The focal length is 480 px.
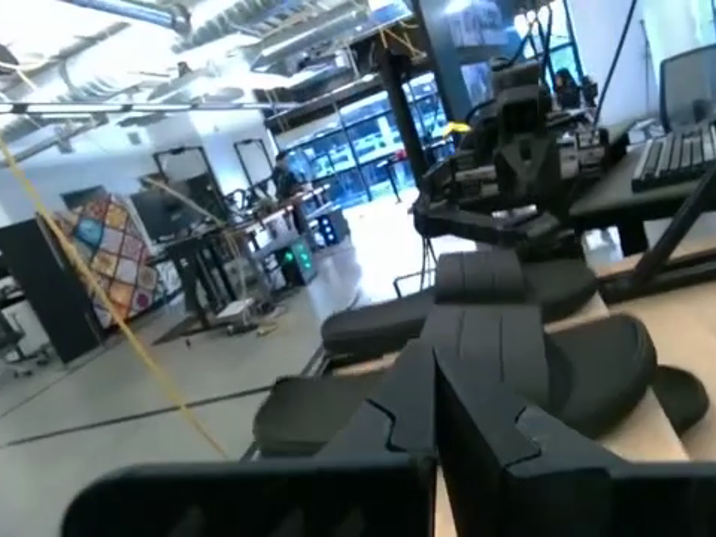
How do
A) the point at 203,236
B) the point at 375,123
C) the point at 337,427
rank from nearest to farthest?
the point at 337,427, the point at 203,236, the point at 375,123

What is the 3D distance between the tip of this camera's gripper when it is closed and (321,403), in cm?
23.9

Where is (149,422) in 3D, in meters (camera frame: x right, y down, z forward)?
(-1.313, 0.978, 3.113)

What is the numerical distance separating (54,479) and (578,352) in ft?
10.94

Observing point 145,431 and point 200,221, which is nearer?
point 145,431

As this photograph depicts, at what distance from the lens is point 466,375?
86 mm

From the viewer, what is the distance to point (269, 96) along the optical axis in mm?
5376

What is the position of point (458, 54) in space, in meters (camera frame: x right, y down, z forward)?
(0.244, -0.518, 1.157)

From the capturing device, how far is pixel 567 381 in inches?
10.30

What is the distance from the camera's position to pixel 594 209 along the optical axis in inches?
37.65

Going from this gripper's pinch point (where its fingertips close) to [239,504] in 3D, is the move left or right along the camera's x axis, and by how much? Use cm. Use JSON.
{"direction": "left", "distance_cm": 2.6}

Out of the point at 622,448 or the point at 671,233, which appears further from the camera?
the point at 671,233

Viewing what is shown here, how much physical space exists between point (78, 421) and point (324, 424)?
3955 millimetres

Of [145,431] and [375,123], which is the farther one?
[375,123]

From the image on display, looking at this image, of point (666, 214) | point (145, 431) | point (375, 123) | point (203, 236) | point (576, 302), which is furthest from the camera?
point (375, 123)

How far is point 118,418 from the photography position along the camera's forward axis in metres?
3.36

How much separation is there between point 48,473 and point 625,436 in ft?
11.50

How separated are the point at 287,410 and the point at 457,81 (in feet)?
3.34

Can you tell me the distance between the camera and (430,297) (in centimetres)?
46.0

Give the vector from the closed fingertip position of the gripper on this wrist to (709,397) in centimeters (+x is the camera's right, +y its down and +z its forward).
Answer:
(32.2, 10.4, 33.2)

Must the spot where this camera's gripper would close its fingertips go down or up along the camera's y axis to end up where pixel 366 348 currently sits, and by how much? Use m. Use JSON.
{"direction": "down", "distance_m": 0.055}

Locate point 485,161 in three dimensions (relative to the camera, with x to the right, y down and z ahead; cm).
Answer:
(16.0, -13.3, 59.7)

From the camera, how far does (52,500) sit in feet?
8.47

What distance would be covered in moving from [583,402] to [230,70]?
557.5 cm

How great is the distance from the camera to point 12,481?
2.98m

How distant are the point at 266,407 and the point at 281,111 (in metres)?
5.22

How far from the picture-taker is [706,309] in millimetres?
582
